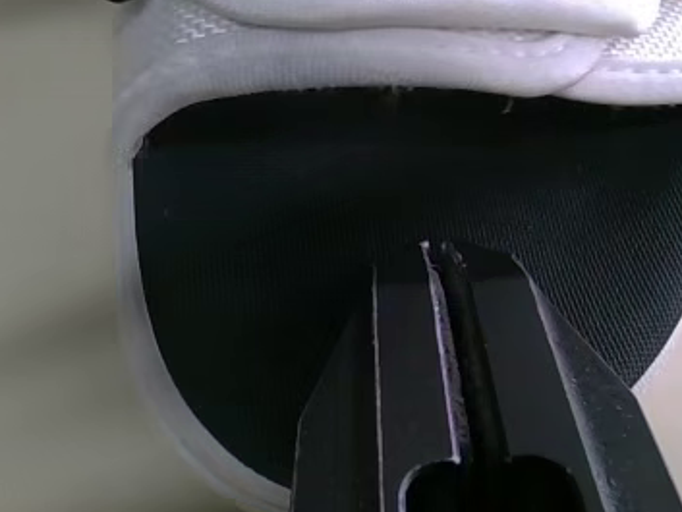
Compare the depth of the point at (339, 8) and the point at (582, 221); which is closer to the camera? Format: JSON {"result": "point at (339, 8)"}
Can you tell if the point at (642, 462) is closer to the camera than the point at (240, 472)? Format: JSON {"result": true}
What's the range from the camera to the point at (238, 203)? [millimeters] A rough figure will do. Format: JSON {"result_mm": 103}
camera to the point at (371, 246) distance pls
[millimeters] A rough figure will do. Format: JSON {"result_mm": 105}
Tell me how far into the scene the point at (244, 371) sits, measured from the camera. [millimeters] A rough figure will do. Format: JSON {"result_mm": 97}
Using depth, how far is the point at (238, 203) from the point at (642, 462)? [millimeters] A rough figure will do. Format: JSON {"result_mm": 62}
